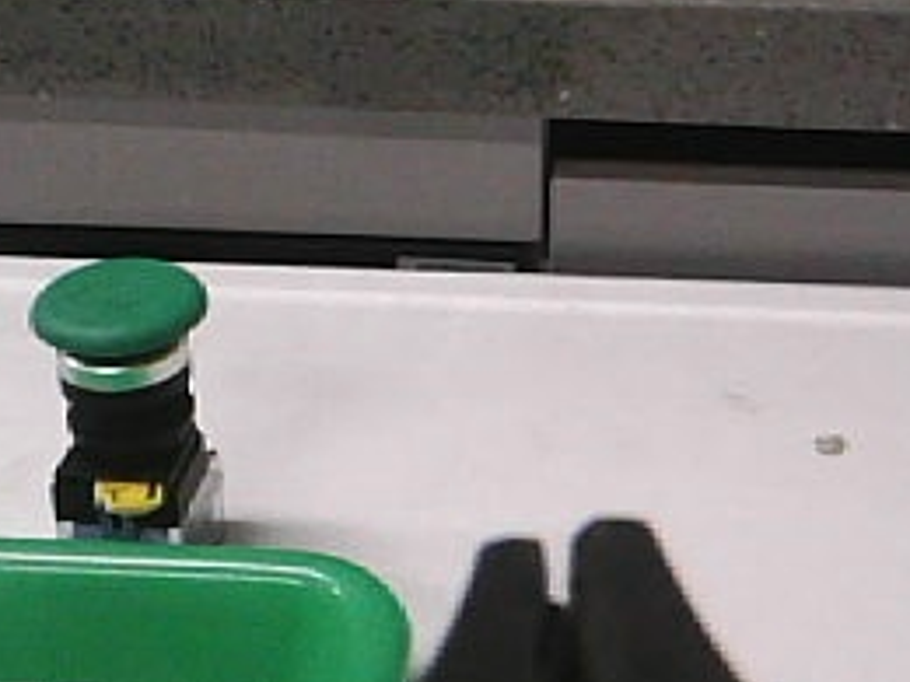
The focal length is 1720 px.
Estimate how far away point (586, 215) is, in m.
0.557
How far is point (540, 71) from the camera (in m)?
0.520
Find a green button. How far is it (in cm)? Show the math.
Location: (113, 309)
Endpoints: (33, 309), (204, 309)
Span in the image = 204 - 33 = 171 px
True span ≈ 3.7 cm
Depth = focal length · true span / span in the image = 1720 · 3.7 / 171 = 37.2 cm
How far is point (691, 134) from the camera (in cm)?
54.7
